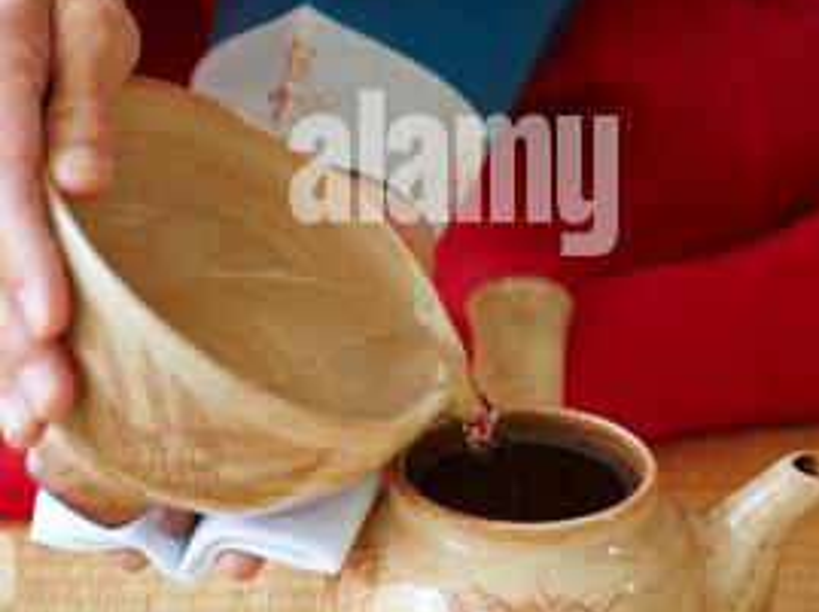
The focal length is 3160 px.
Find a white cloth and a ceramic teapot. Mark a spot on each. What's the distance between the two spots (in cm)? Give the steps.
White cloth: at (220, 534), depth ~ 87.6 cm
Ceramic teapot: at (555, 583), depth ~ 86.8 cm
Gap in the image plane ~ 9.3 cm
Depth gap = 87.6 - 86.8 = 0.8 cm
Total distance = sqrt(gap in the image plane**2 + depth gap**2) = sqrt(9.3**2 + 0.8**2) = 9.3 cm
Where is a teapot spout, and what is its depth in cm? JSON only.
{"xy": [759, 540], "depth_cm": 91.0}
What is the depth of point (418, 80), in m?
1.065
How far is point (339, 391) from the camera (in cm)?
89.6
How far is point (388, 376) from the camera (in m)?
0.902
